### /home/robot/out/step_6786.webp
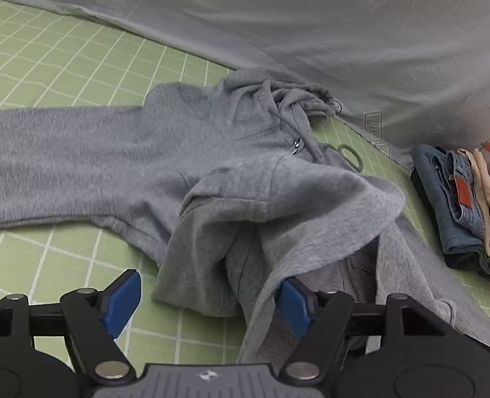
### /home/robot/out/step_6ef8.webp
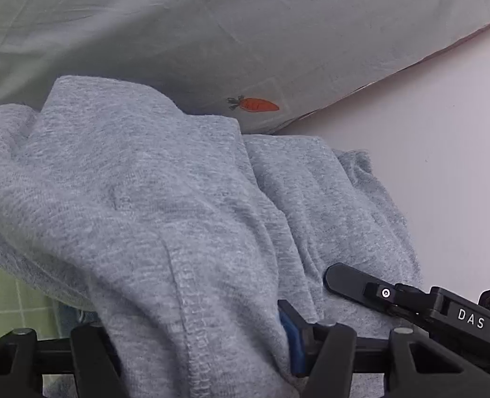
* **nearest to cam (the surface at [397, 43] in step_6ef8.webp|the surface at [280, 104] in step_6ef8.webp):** the surface at [397, 43] in step_6ef8.webp
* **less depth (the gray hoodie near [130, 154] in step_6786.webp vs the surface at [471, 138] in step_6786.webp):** the gray hoodie near [130, 154] in step_6786.webp
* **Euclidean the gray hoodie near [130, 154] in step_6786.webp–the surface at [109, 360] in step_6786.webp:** 26.3 cm
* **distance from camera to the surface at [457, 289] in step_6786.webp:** 49.2 cm
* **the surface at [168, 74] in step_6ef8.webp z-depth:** 37.5 cm
